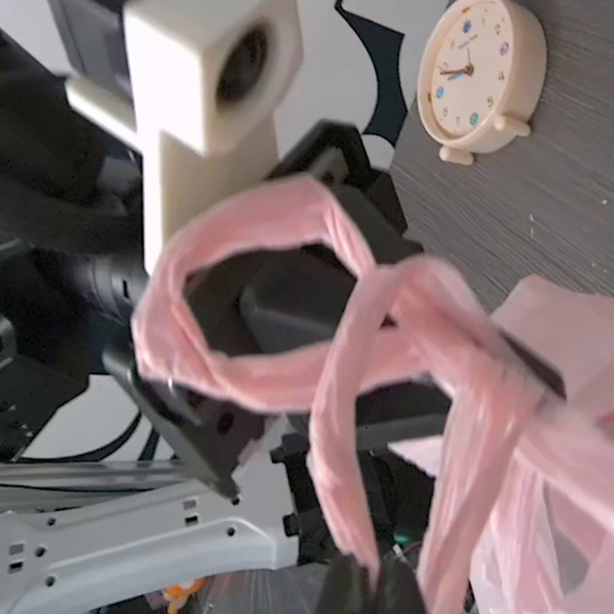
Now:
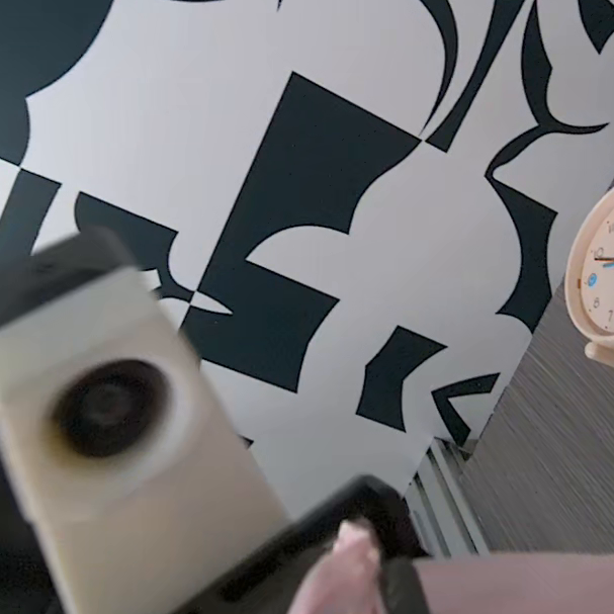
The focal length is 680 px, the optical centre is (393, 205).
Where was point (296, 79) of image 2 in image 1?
out of view
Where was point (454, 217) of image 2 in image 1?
[311, 51]
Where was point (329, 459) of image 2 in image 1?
hidden
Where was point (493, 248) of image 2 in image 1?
[350, 76]
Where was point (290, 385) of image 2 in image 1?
hidden
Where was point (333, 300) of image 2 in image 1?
hidden
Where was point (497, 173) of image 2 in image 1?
[345, 4]
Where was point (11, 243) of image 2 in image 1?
out of view
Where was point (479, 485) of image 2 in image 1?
hidden
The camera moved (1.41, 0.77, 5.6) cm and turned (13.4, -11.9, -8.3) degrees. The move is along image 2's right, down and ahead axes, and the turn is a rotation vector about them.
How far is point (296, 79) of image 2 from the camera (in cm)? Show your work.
Match in image 1: out of view, so can't triangulate
Depth ≈ 59.8 cm
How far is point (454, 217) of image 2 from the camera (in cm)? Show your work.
Match in image 1: (311, 51)
Lens distortion: small, but non-square pixels can throw off triangulation
Depth ≈ 66.6 cm
